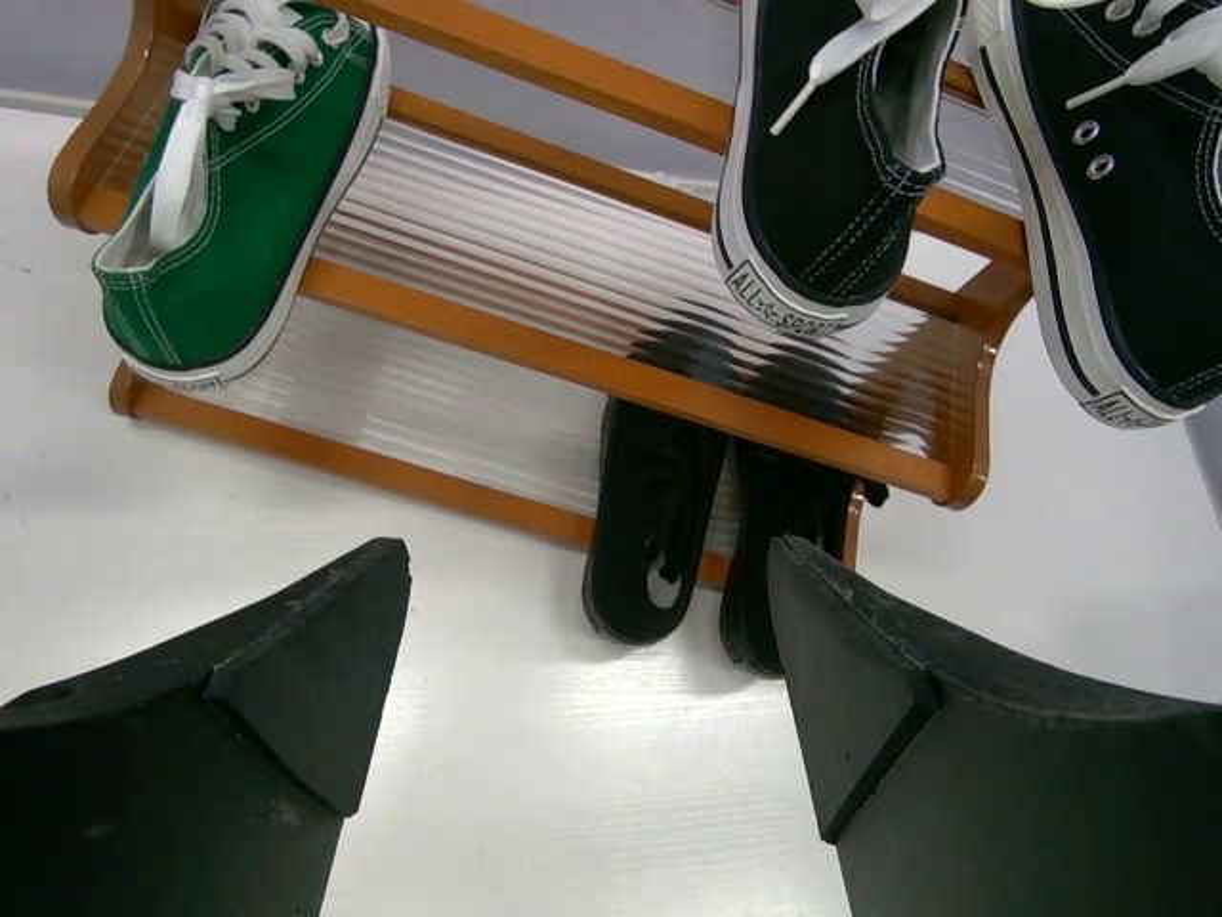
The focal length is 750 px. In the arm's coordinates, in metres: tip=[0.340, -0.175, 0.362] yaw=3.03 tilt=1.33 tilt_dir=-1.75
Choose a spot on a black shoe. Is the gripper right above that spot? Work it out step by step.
Black shoe: pixel (659, 472)
Going straight down, the gripper lands at: (459, 729)
Error right in the picture ~ 0.101 m
Error up in the picture ~ 0.141 m
Picture right, in the arm's axes = (cos(yaw), sin(yaw)) = (cos(3.03), sin(3.03)) = (-0.994, 0.111)
Picture up, in the arm's axes = (-sin(yaw), cos(yaw)) = (-0.111, -0.994)
Move = error right * picture right + error up * picture up = 0.101 * (-0.994, 0.111) + 0.141 * (-0.111, -0.994) = (-0.116, -0.129) m
New position = tip + move = (0.340, -0.175) + (-0.116, -0.129) = (0.224, -0.304) m
Distance to move = sqrt((-0.116)**2 + (-0.129)**2) = 0.173 m
Lined up (within 0.02 m)? 0.173 >= 0.02, so no
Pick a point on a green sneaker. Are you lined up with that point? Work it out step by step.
Green sneaker: pixel (281, 85)
Going straight down, the gripper lands at: (459, 729)
Error right in the picture ~ -0.112 m
Error up in the picture ~ 0.229 m
Picture right, in the arm's axes = (cos(yaw), sin(yaw)) = (cos(3.03), sin(3.03)) = (-0.994, 0.111)
Picture up, in the arm's axes = (-sin(yaw), cos(yaw)) = (-0.111, -0.994)
Move = error right * picture right + error up * picture up = -0.112 * (-0.994, 0.111) + 0.229 * (-0.111, -0.994) = (0.086, -0.240) m
New position = tip + move = (0.340, -0.175) + (0.086, -0.240) = (0.426, -0.415) m
Distance to move = sqrt(0.086**2 + (-0.240)**2) = 0.255 m
Lined up (within 0.02 m)? 0.255 >= 0.02, so no
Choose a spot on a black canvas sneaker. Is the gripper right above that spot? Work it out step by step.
Black canvas sneaker: pixel (833, 161)
Going straight down, the gripper lands at: (459, 729)
Error right in the picture ~ 0.069 m
Error up in the picture ~ 0.120 m
Picture right, in the arm's axes = (cos(yaw), sin(yaw)) = (cos(3.03), sin(3.03)) = (-0.994, 0.111)
Picture up, in the arm's axes = (-sin(yaw), cos(yaw)) = (-0.111, -0.994)
Move = error right * picture right + error up * picture up = 0.069 * (-0.994, 0.111) + 0.120 * (-0.111, -0.994) = (-0.082, -0.112) m
New position = tip + move = (0.340, -0.175) + (-0.082, -0.112) = (0.258, -0.287) m
Distance to move = sqrt((-0.082)**2 + (-0.112)**2) = 0.139 m
Lined up (within 0.02 m)? 0.139 >= 0.02, so no
